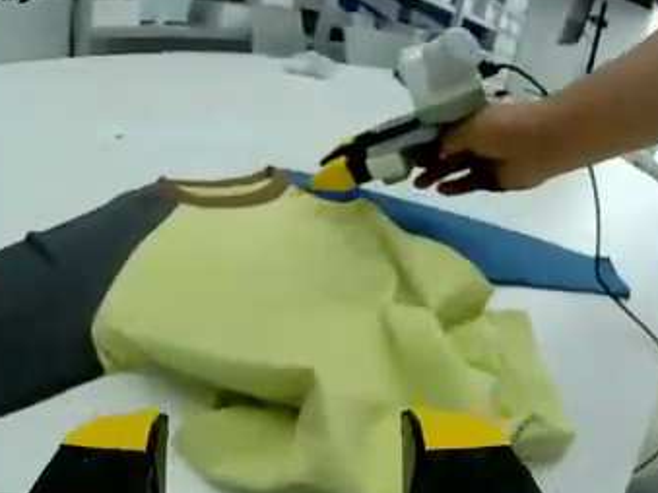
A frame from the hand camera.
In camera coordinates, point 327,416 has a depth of 15.0 centimeters.
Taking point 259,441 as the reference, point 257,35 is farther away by 186.0 centimeters.
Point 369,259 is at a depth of 33.5 centimeters.
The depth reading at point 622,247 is 54.5 centimeters.
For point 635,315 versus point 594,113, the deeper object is point 635,315.
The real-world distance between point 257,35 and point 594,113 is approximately 214.5 centimeters.
